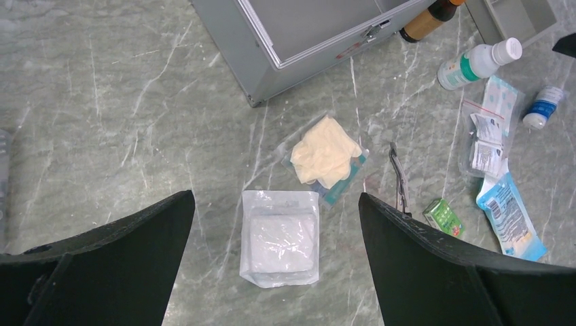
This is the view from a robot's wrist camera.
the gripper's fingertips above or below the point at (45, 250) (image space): above
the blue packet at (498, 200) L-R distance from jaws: right 32.7cm
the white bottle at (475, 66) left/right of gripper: right
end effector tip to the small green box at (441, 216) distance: 33.9cm
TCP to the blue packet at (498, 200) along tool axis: 16.0cm
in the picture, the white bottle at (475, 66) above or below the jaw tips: above
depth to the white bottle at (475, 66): 39.4cm
